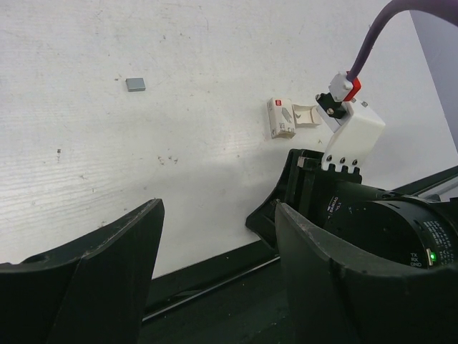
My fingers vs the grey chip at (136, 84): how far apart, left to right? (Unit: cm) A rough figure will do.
left 10 centimetres

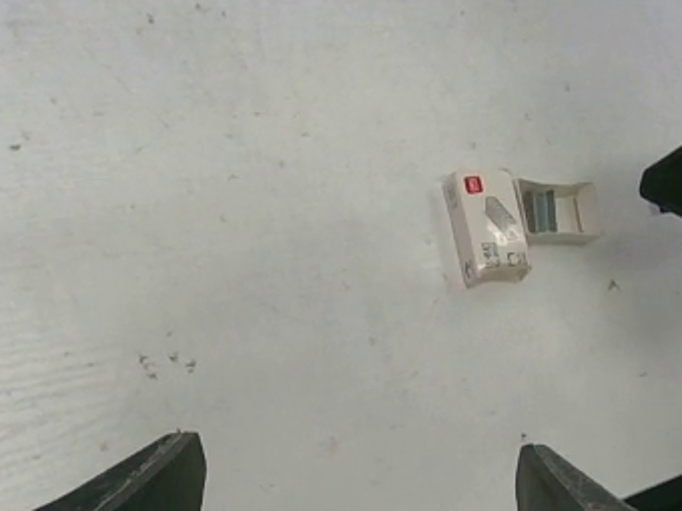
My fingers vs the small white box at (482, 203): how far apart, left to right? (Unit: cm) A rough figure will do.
right 5 centimetres

